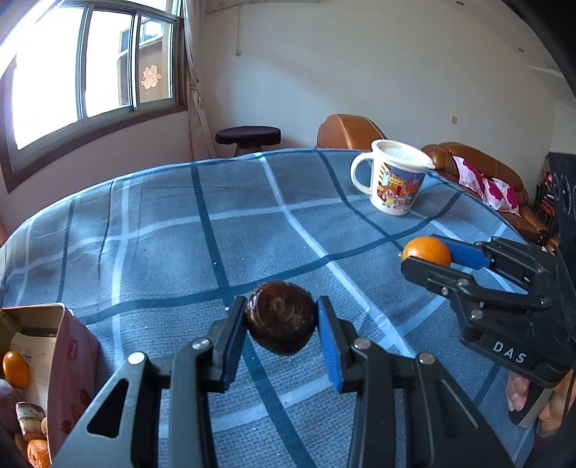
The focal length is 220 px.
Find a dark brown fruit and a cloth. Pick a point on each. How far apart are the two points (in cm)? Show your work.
Dark brown fruit: at (281, 317), depth: about 10.2 cm
Cloth: at (162, 230), depth: about 22.9 cm
Gap in the image plane: about 14.8 cm
Depth gap = 22.9 - 10.2 = 12.7 cm
Distance = sqrt(gap in the image plane^2 + depth gap^2) = sqrt(14.8^2 + 12.7^2) = 19.5 cm
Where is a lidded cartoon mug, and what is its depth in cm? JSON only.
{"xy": [394, 178], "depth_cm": 26.7}
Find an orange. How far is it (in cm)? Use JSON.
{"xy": [426, 250], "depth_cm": 13.1}
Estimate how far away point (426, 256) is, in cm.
13.0
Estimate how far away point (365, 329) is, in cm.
15.7
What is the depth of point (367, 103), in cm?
180.8
